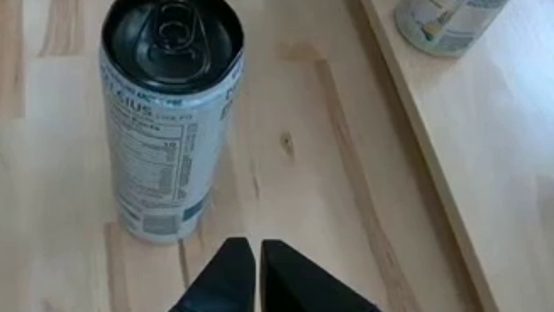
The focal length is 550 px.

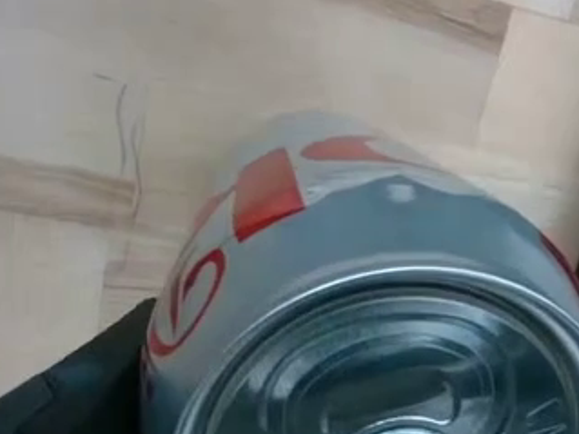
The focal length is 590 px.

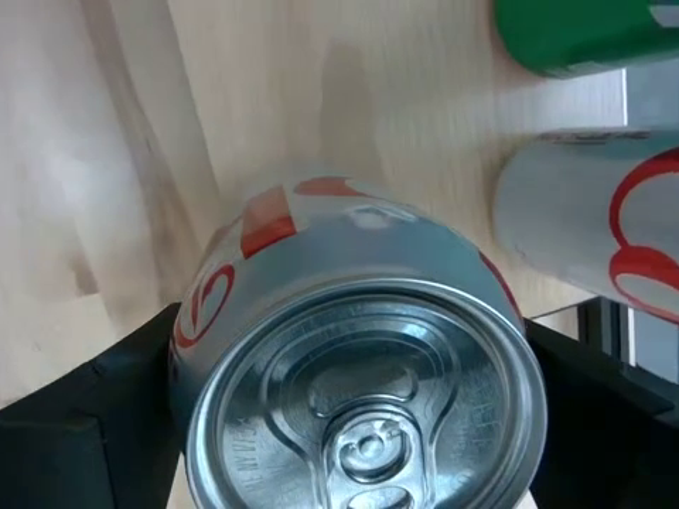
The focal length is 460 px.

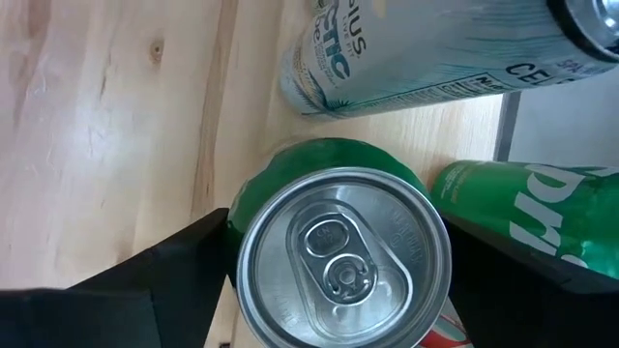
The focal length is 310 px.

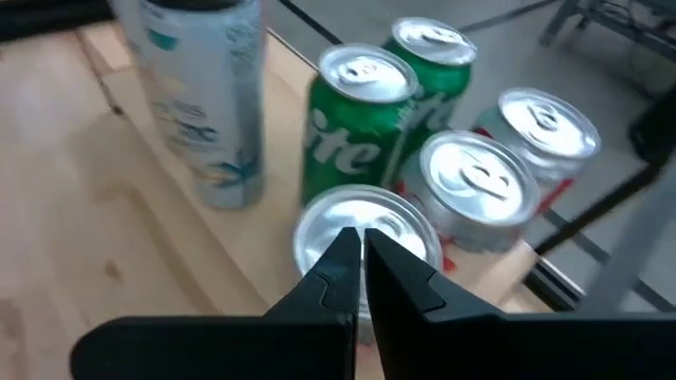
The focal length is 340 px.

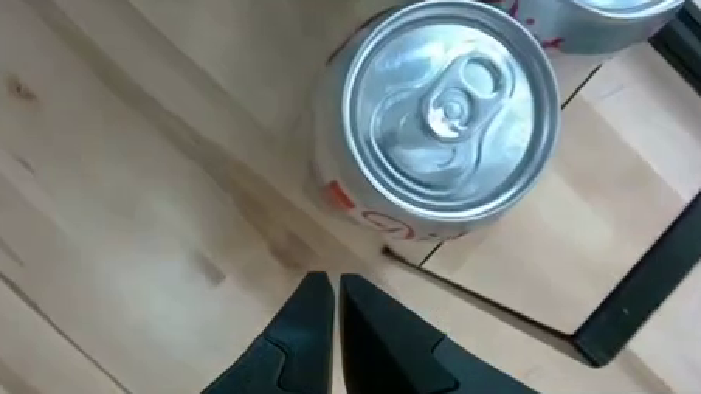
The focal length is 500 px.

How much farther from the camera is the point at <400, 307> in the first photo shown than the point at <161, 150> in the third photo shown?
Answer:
123 millimeters
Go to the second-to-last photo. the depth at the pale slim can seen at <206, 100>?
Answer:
181 millimeters
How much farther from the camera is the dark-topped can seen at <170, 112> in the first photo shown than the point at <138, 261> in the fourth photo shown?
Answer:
137 millimeters
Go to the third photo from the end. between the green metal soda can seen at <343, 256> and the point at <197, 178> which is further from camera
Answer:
the point at <197, 178>
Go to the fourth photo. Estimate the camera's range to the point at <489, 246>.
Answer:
75 millimeters
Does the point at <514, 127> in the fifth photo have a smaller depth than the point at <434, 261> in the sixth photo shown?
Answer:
yes
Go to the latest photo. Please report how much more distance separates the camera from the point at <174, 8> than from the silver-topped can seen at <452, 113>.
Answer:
109 millimeters
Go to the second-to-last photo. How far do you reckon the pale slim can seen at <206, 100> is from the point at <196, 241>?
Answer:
157 millimeters
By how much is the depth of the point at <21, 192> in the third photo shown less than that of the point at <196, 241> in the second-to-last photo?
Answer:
91 millimeters
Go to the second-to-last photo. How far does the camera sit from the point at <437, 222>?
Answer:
146 millimeters
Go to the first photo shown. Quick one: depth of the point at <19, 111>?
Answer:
349 millimeters
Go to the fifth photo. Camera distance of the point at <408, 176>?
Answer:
159 millimeters
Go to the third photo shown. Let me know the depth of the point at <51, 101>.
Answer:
201 millimeters
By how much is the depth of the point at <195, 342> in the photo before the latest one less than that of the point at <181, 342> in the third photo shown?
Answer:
42 millimeters
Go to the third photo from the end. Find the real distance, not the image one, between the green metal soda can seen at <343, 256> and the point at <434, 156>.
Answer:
186 millimeters
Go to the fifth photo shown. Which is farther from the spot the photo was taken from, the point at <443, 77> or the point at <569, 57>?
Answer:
the point at <569, 57>
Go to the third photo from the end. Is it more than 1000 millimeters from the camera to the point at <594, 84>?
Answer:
yes
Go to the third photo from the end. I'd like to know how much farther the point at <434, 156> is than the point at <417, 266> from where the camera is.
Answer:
156 millimeters
